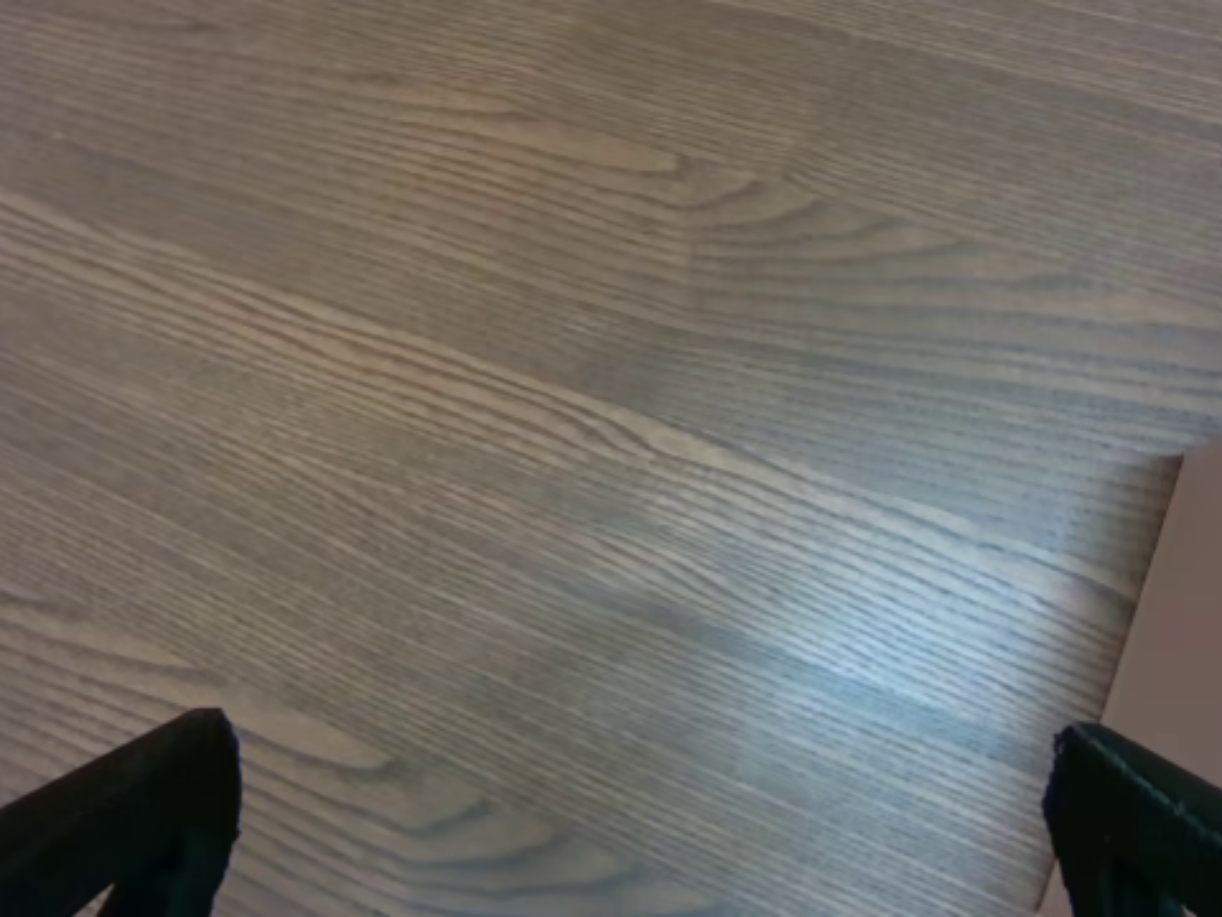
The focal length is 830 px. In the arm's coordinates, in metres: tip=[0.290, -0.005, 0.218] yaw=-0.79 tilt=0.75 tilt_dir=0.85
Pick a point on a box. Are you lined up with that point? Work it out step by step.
Box: at (1205, 699)
Spot straight below the gripper: (684, 723)
Gap right in the picture ≈ 0.154 m
Gap up in the picture ≈ 0.008 m
Picture right, in the arm's axes = (cos(yaw), sin(yaw)) = (cos(-0.79), sin(-0.79)) = (0.704, -0.710)
Picture up, in the arm's axes = (-sin(yaw), cos(yaw)) = (0.710, 0.704)
Move = gap right × picture right + gap up × picture up = 0.154 × (0.704, -0.710) + 0.008 × (0.710, 0.704) = (0.114, -0.104) m
Goal = tip + move = (0.290, -0.005) + (0.114, -0.104) = (0.404, -0.109) m
Distance to move = √(0.114² + (-0.104)²) = 0.154 m
Lined up (within 0.02 m)? 0.154 ≥ 0.02, so no
